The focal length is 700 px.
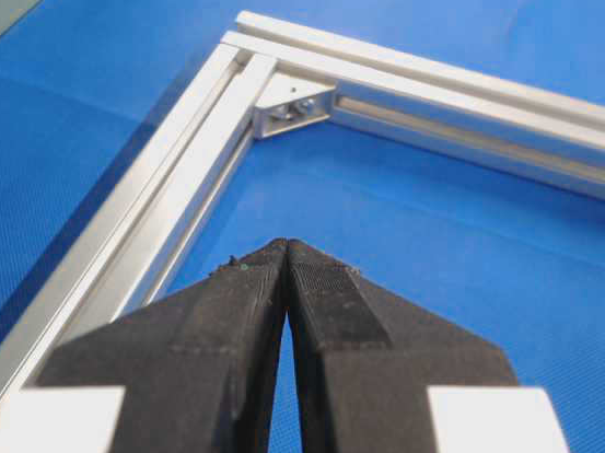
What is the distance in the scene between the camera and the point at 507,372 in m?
0.072

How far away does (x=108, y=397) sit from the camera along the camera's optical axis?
0.068 m

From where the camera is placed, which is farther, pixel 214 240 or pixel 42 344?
pixel 214 240

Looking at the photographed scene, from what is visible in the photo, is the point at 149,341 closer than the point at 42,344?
Yes

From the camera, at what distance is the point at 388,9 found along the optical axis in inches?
15.70

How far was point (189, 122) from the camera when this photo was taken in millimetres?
292

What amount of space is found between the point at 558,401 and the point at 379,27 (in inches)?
8.85

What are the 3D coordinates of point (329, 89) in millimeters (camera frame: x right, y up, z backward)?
(13, 63, -321)

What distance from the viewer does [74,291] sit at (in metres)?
0.228

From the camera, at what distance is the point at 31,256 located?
10.49 inches

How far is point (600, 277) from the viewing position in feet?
0.947

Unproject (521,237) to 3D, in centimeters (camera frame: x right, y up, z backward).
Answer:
(9.3, -0.5, -29.8)

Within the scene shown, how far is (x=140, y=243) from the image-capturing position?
0.244 m

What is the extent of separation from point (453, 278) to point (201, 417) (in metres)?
0.226

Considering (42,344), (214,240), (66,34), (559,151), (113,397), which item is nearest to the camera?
(113,397)

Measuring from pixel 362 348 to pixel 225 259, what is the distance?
200mm

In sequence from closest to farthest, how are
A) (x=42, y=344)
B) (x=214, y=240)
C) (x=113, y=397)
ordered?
(x=113, y=397) < (x=42, y=344) < (x=214, y=240)

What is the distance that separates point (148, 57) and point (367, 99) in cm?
11.5

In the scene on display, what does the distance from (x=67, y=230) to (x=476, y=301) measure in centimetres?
16.5

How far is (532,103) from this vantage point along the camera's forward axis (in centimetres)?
31.7

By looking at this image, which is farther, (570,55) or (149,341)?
(570,55)

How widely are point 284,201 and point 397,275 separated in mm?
58

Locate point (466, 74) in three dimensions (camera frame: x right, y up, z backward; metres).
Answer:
(0.076, 0.071, -0.327)
